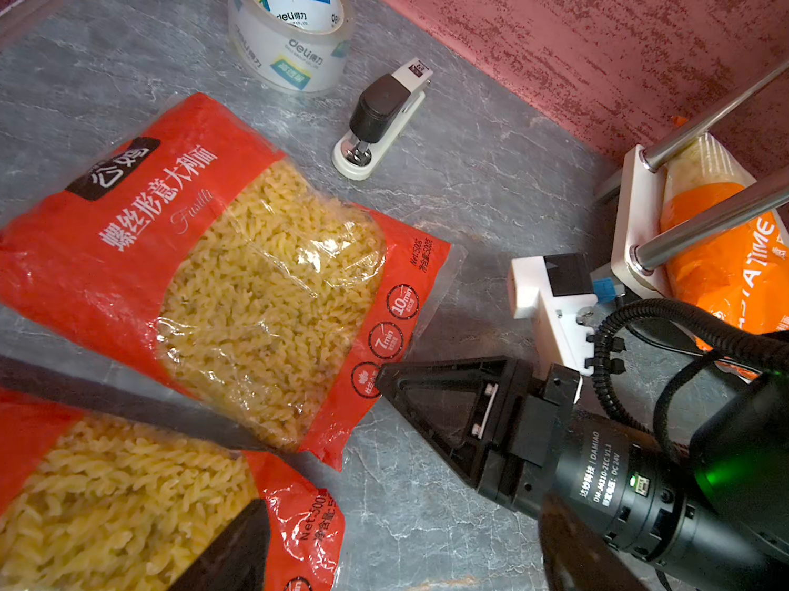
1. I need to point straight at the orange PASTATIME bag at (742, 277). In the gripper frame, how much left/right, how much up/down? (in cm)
Move the gripper 30 centimeters right and 3 centimeters down.
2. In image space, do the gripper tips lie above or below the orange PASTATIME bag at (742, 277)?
The gripper tips appear below the orange PASTATIME bag at (742, 277) in the camera image.
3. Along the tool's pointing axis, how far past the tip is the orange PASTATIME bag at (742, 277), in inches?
About 9 inches.
